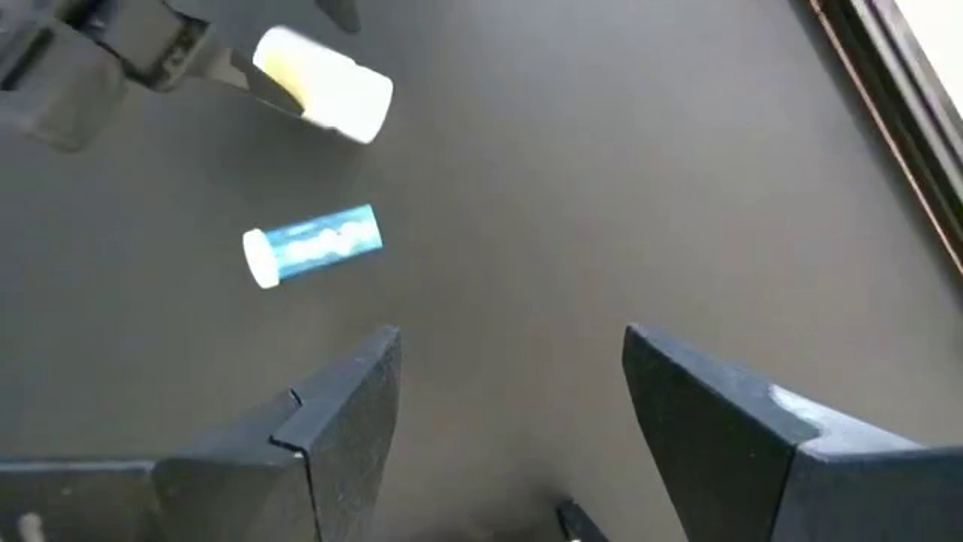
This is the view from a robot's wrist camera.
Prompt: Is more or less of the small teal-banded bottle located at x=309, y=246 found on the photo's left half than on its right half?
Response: more

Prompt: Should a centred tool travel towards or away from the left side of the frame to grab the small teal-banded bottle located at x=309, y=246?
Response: towards

